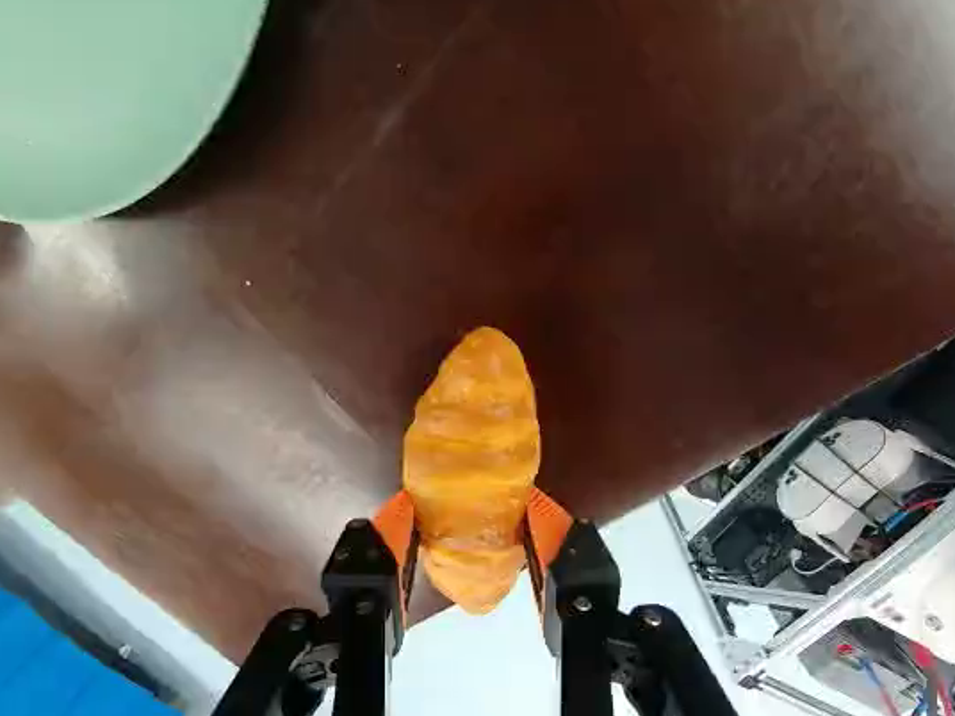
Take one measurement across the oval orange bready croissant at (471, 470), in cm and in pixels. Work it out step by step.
Physical size: about 5.4 cm
Endpoints: (403, 470), (537, 470)
Apparent size = 537 - 403 = 134 px
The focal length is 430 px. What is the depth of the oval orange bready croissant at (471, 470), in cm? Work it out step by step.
Depth = focal length * physical size / apparent size = 430 * 5.4 / 134 = 17.3 cm
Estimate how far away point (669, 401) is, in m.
0.192
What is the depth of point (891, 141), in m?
0.143
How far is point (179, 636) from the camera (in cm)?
152.2
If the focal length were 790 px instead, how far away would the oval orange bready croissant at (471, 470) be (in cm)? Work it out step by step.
Depth = focal length * physical size / apparent size = 790 * 5.4 / 134 = 31.8 cm
